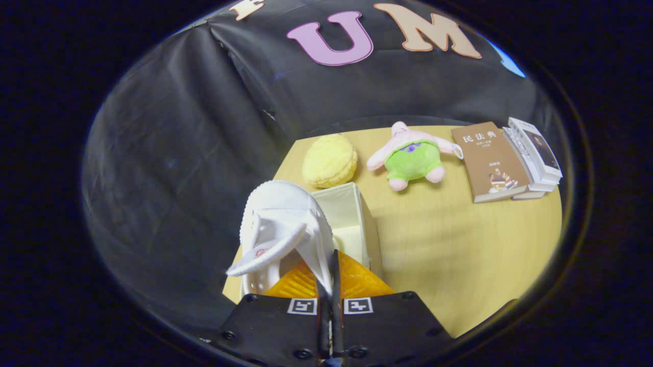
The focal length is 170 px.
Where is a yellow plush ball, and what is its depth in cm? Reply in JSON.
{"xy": [332, 157], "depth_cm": 41.5}
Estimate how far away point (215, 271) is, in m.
0.520
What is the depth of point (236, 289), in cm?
36.7
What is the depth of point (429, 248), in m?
0.282
